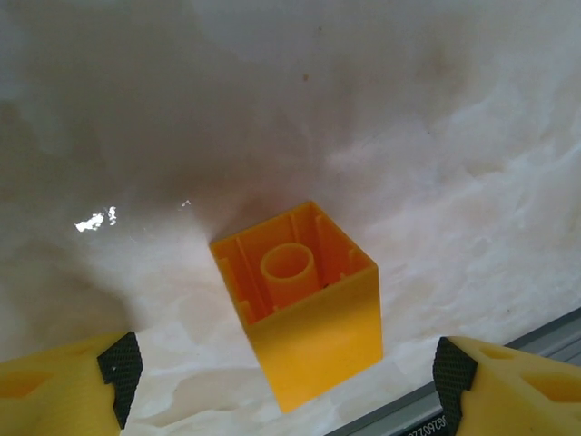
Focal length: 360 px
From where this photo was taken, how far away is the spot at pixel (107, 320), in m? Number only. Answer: 0.094
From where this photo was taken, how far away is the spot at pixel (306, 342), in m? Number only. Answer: 0.080
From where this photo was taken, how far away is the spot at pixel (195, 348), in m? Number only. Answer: 0.112
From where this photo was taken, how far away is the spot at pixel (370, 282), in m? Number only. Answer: 0.079
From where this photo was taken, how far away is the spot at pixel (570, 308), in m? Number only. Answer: 0.240
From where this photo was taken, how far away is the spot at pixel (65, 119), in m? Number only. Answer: 0.067
